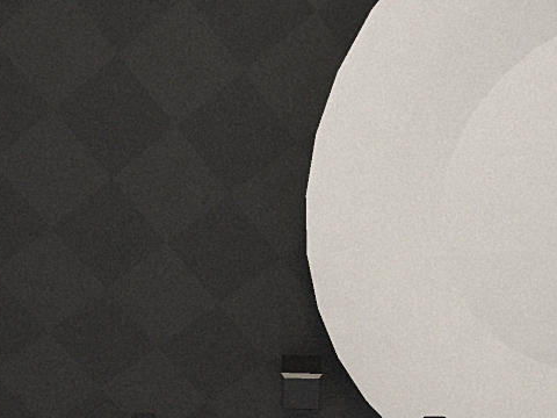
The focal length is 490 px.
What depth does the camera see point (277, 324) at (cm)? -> 21.3
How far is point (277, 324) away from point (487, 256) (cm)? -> 9.1
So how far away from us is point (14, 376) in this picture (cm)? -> 22.3
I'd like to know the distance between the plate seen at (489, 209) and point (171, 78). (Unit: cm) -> 13.4
